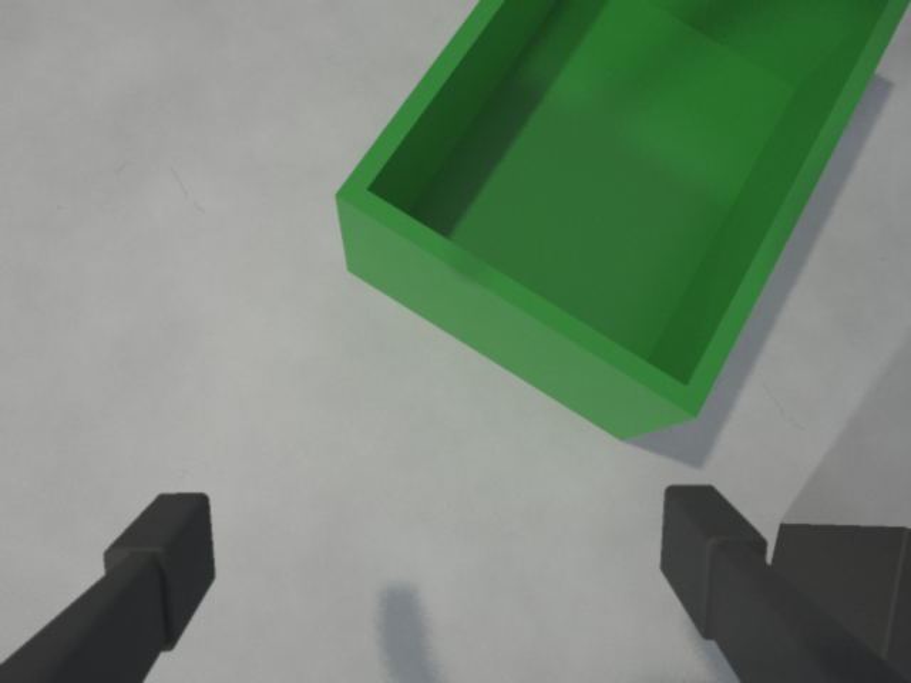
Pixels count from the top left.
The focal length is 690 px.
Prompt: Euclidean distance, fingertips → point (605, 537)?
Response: 0.158 m

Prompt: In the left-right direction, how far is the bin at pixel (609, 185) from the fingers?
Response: 0.077 m to the right

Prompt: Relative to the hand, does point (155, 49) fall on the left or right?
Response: Left

